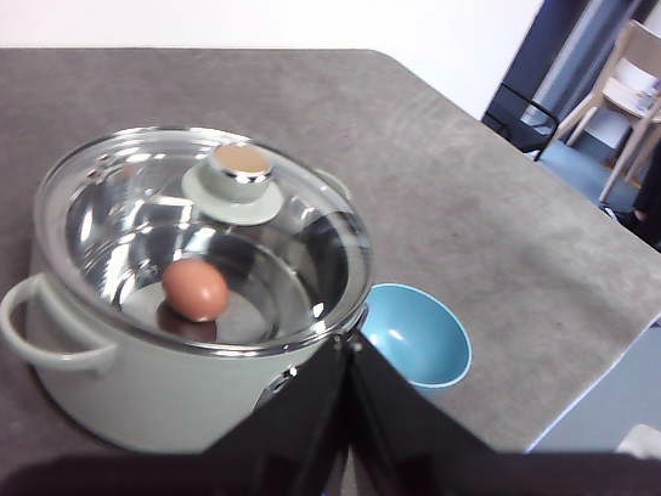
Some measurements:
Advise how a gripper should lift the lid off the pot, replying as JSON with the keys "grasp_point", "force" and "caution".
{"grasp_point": "the knob on top of the lid", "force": "firm but gentle", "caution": "lift straight up and keep the lid level so the clear part doesn't knock against the rim"}
Figure out whether pixel (x=397, y=234) or the spot at (x=414, y=333) is nearer the camera. Tell me briefly.
The spot at (x=414, y=333), it seems.
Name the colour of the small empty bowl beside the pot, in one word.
Blue
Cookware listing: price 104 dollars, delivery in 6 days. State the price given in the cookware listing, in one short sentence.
The listed price is 104 dollars.
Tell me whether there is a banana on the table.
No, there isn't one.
Estimate the distance from the camera to the brown egg at (x=196, y=288). Tell me briefly.
About 42 cm from the camera.
